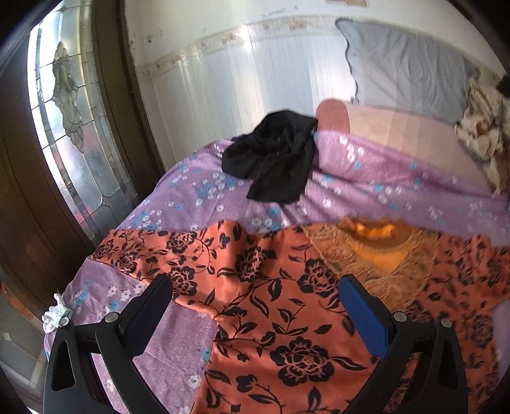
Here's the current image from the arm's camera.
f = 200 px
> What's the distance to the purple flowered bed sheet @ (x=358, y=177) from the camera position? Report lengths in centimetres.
roughly 49 cm
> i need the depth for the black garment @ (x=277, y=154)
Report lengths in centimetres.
roughly 50 cm
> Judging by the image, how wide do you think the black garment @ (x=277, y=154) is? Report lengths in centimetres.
roughly 22 cm
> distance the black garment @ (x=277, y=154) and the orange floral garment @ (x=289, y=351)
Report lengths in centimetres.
roughly 45 cm
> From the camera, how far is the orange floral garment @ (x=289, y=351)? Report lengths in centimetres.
roughly 20 cm
